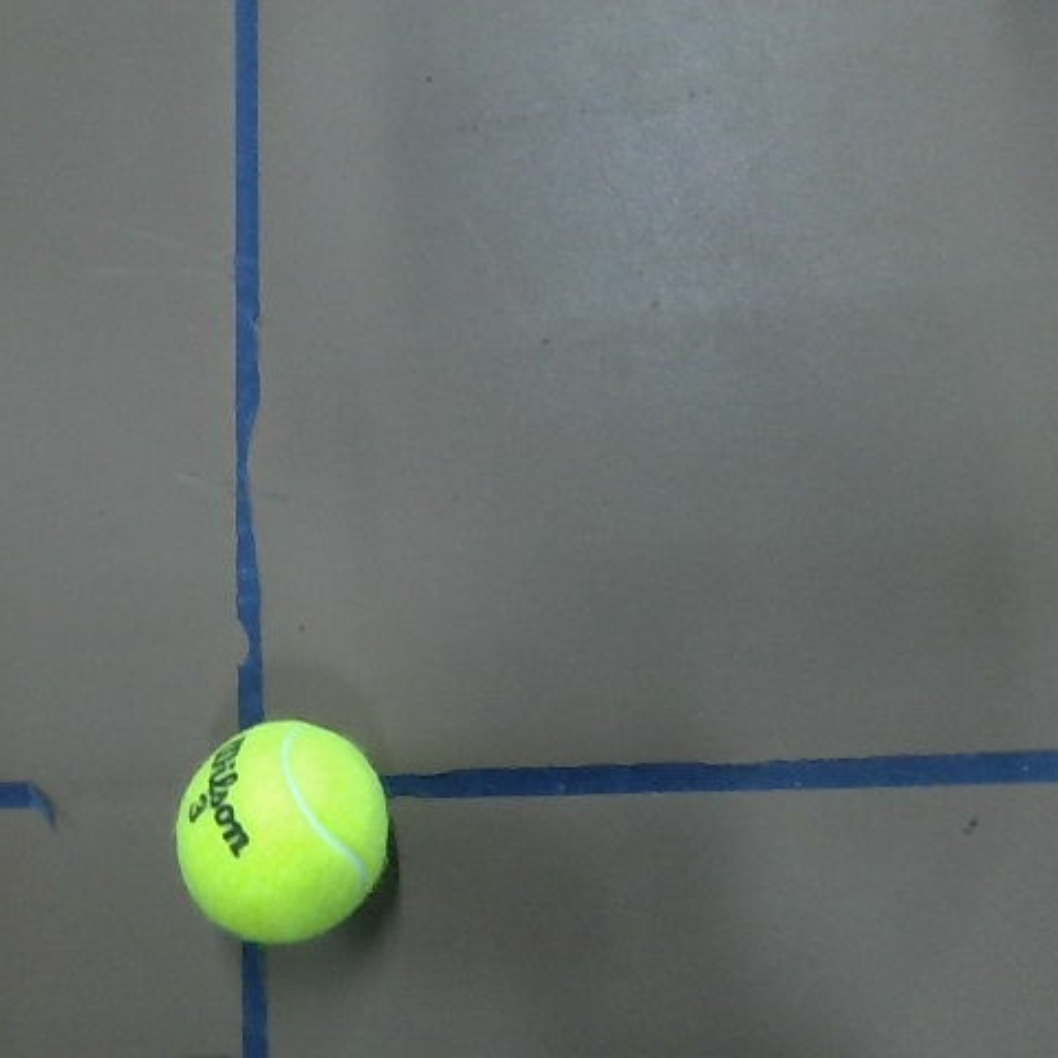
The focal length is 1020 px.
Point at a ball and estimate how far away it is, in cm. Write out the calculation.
Location: (283, 814)
Edges: (282, 721), (282, 942)
Span in pixels = 942 − 721 = 221 px
True span ≈ 6.8 cm
Distance from the camera = focal length × true span / span in pixels = 1020 × 6.8 / 221 = 31.4 cm
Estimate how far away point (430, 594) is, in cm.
37.3
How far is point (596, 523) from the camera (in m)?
0.36
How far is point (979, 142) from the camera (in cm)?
35.3
